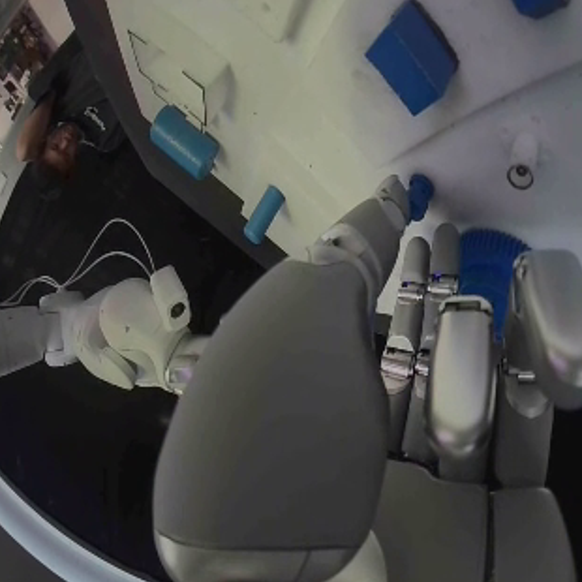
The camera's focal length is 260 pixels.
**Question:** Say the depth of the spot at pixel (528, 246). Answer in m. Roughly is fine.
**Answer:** 0.08 meters.

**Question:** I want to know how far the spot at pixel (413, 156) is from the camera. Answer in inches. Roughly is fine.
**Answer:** Its depth is about 4 inches.

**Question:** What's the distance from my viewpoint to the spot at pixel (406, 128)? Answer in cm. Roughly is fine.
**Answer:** Depth: 8 centimeters.

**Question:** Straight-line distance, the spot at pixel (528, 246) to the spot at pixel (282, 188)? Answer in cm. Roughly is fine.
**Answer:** About 16 centimeters, straight-line.

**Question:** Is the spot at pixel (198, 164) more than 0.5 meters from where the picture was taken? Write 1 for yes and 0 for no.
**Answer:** 0

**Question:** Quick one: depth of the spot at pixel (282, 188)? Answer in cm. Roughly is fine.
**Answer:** The depth is 18 centimeters.

